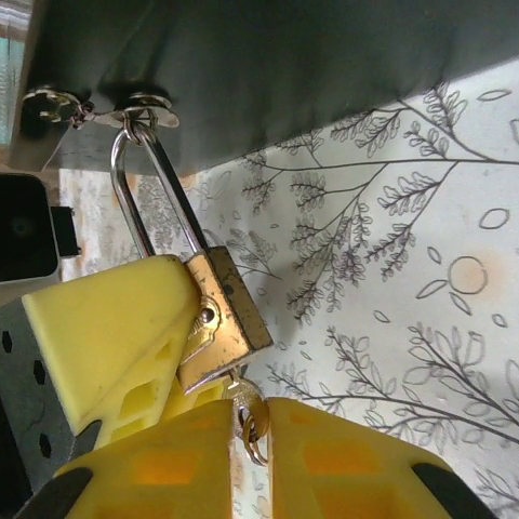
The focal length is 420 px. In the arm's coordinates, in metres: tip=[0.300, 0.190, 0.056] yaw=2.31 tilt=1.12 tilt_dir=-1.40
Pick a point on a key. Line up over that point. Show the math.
Key: pixel (250, 420)
Where the gripper would land: (388, 391)
Offset right in the picture: about 0.006 m (measured parallel to the ground, though from here the point appears left of the landing spot)
Offset up in the picture: about 0.002 m
Picture right, in the arm's axes = (cos(yaw), sin(yaw)) = (cos(2.31), sin(2.31)) = (-0.674, 0.739)
Picture up, in the arm's axes = (-sin(yaw), cos(yaw)) = (-0.739, -0.674)
Move = offset right * picture right + offset up * picture up = 0.006 * (-0.674, 0.739) + 0.002 * (-0.739, -0.674) = (-0.006, 0.003) m
New position = tip + move = (0.300, 0.190) + (-0.006, 0.003) = (0.294, 0.193) m
Length of the move = sqrt((-0.006)^2 + 0.003^2) = 0.007 m
Lined up before the move (within 0.02 m)? 0.007 < 0.02, so yes
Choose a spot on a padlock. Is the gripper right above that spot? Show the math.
Padlock: pixel (228, 309)
Where the gripper would land: (388, 391)
Offset right in the picture: about 0.002 m
Offset up in the picture: about 0.024 m
Picture right, in the arm's axes = (cos(yaw), sin(yaw)) = (cos(2.31), sin(2.31)) = (-0.674, 0.739)
Picture up, in the arm's axes = (-sin(yaw), cos(yaw)) = (-0.739, -0.674)
Move = offset right * picture right + offset up * picture up = 0.002 * (-0.674, 0.739) + 0.024 * (-0.739, -0.674) = (-0.019, -0.015) m
New position = tip + move = (0.300, 0.190) + (-0.019, -0.015) = (0.281, 0.175) m
Length of the move = sqrt((-0.019)^2 + (-0.015)^2) = 0.024 m
Lined up (within 0.02 m)? 0.024 >= 0.02, so no
